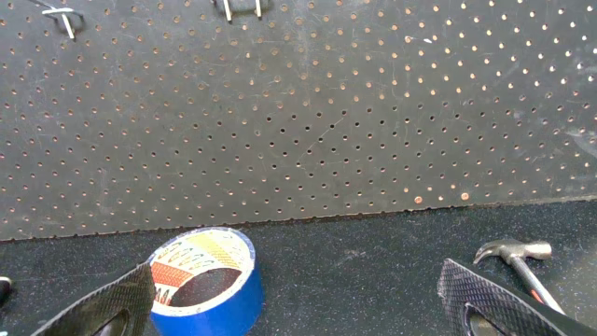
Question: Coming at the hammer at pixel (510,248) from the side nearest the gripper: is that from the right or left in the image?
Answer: Left.

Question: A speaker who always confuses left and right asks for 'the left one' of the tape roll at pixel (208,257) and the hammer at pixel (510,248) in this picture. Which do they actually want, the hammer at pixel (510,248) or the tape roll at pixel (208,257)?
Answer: The hammer.

